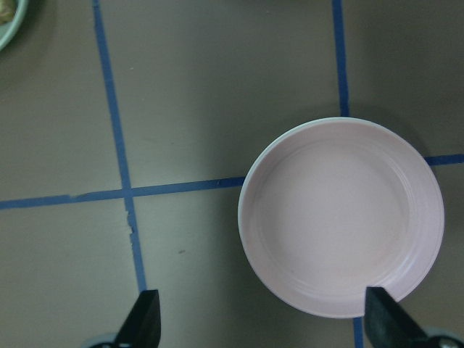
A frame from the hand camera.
Give the horizontal offset in the image from the fingertips to the light blue plate at (9, 29). I need it in inches.
=> left 9.9
how far ahead of the gripper tips is the light blue plate at (9, 29) along its axis
I need it in inches.
=> 8.5
What up/down adjustment of the end effector, in its own frame, centers it on the light blue plate at (9, 29)? I need it in inches.
=> up 7.5
